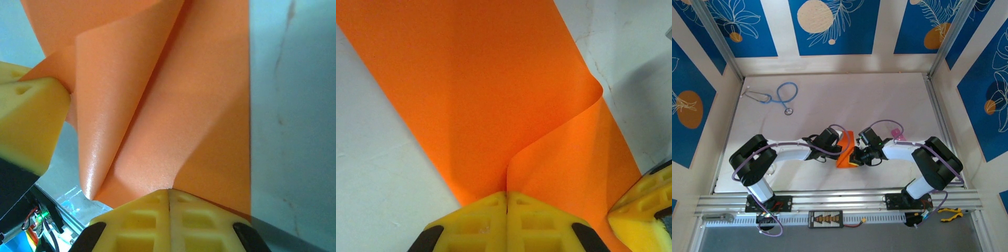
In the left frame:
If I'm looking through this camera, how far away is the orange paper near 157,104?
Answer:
roughly 7.2cm
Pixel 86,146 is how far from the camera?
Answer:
roughly 9.9cm
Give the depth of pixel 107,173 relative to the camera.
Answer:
roughly 11.6cm
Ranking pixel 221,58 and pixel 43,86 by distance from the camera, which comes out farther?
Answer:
pixel 43,86
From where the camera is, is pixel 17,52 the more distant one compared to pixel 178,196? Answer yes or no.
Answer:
yes
